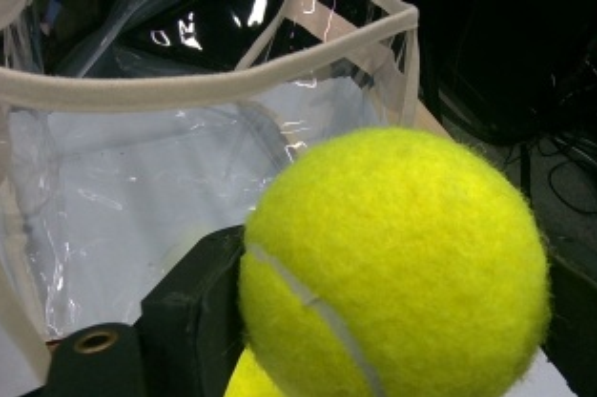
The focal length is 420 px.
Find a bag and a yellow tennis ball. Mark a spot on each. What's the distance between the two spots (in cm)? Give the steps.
Bag: at (105, 165), depth ~ 36.1 cm
Yellow tennis ball: at (393, 281), depth ~ 6.8 cm
Gap in the image plane ~ 23.0 cm
Depth gap = 36.1 - 6.8 = 29.3 cm
Distance = sqrt(gap in the image plane**2 + depth gap**2) = sqrt(23.0**2 + 29.3**2) = 37.2 cm
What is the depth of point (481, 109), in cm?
158.7
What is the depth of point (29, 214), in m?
0.318
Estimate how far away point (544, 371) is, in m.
0.338
